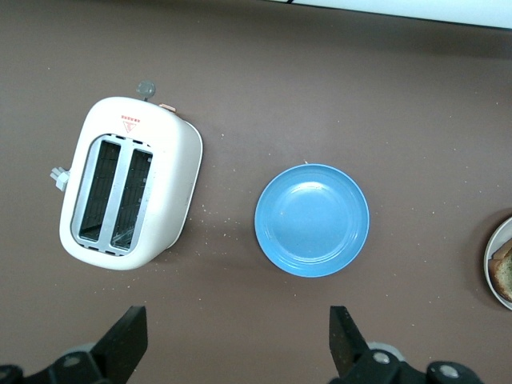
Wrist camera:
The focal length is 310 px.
From where the picture was taken, the blue plate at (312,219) is about 553 millimetres away.
Measured along the approach axis, the fingertips are short of the toaster by 250 millimetres.
Along its own axes, the gripper should go toward the toaster by 162 millimetres to the left and 56 millimetres up.
